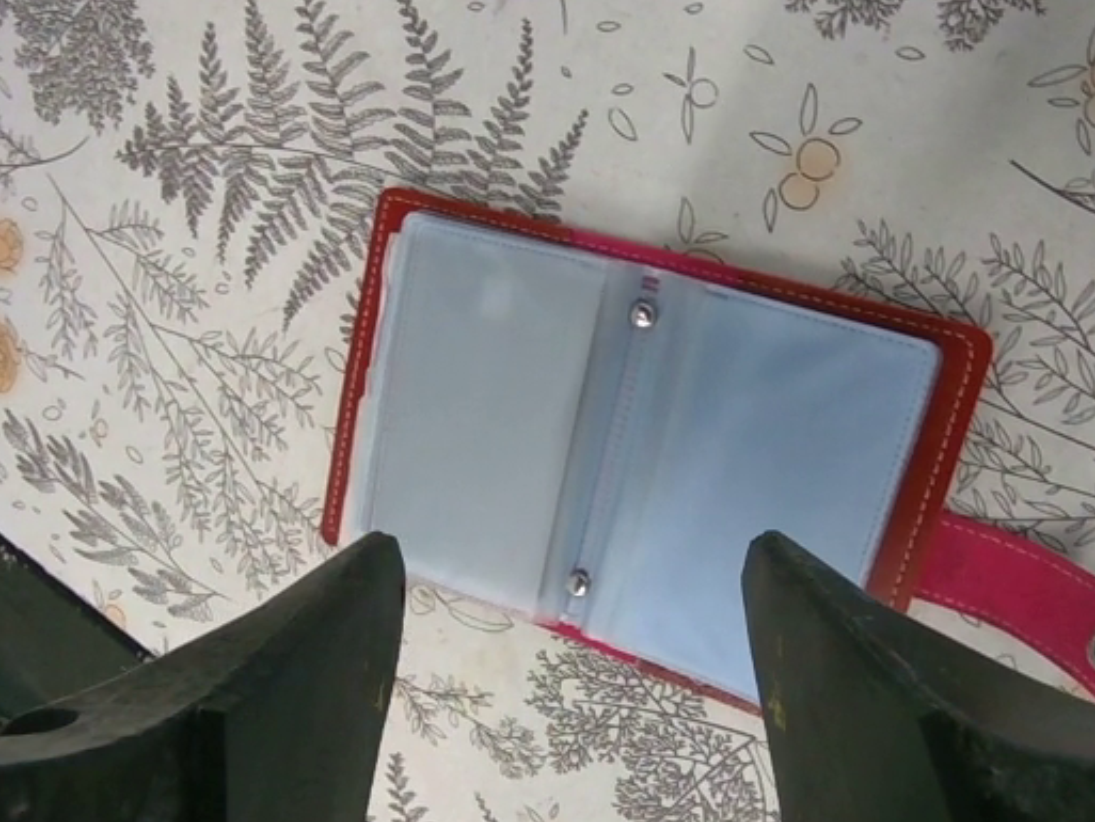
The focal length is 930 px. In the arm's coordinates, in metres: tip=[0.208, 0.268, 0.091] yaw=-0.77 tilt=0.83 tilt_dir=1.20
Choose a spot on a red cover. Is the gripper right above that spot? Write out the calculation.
Red cover: pixel (972, 583)
Spot straight below the gripper: (703, 477)
Offset right in the picture ≈ 0.060 m
Offset up in the picture ≈ -0.022 m
Picture right, in the arm's axes = (cos(yaw), sin(yaw)) = (cos(-0.77), sin(-0.77)) = (0.718, -0.696)
Picture up, in the arm's axes = (-sin(yaw), cos(yaw)) = (0.696, 0.718)
Move = offset right · picture right + offset up · picture up = 0.060 · (0.718, -0.696) + (-0.022) · (0.696, 0.718) = (0.028, -0.058) m
Target = tip + move = (0.208, 0.268) + (0.028, -0.058) = (0.236, 0.210) m
Distance to move = √(0.028² + (-0.058)²) = 0.064 m
Lined up (within 0.02 m)? 0.064 ≥ 0.02, so no
